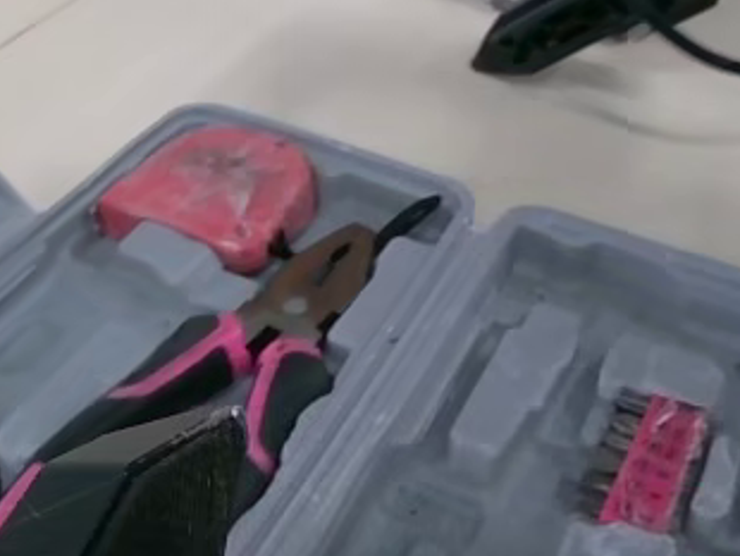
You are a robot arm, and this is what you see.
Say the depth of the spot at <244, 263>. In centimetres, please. roughly 30.9 centimetres
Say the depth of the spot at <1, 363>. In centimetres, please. roughly 28.2 centimetres
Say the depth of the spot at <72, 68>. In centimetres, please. roughly 41.4 centimetres
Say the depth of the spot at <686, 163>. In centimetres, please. roughly 37.5 centimetres
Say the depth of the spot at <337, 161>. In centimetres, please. roughly 34.3 centimetres
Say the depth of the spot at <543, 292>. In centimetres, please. roughly 30.3 centimetres
